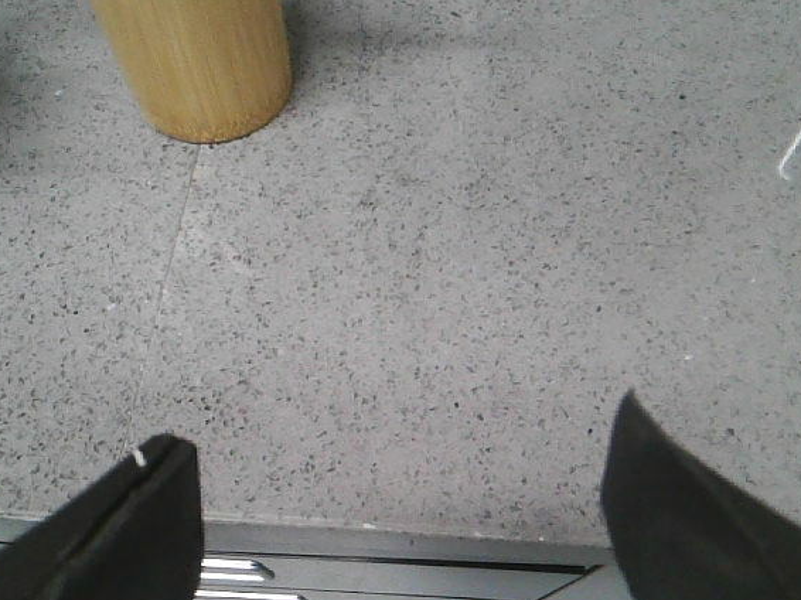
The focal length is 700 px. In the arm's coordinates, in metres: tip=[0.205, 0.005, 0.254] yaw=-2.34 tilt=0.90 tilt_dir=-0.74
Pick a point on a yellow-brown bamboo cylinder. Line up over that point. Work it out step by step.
Yellow-brown bamboo cylinder: pixel (196, 31)
Spot straight below the gripper: (418, 597)
Offset right in the image ≈ -0.082 m
Offset up in the image ≈ 0.203 m
Image right, in the arm's axes = (cos(yaw), sin(yaw)) = (cos(-2.34), sin(-2.34)) = (-0.696, -0.718)
Image up, in the arm's axes = (-sin(yaw), cos(yaw)) = (0.718, -0.696)
Move = offset right × image right + offset up × image up = -0.082 × (-0.696, -0.718) + 0.203 × (0.718, -0.696) = (0.203, -0.082) m
New position = tip + move = (0.205, 0.005) + (0.203, -0.082) = (0.408, -0.077) m
Length of the move = √(0.203² + (-0.082)²) = 0.219 m
Lined up already (within 0.02 m)? 0.219 ≥ 0.02, so no
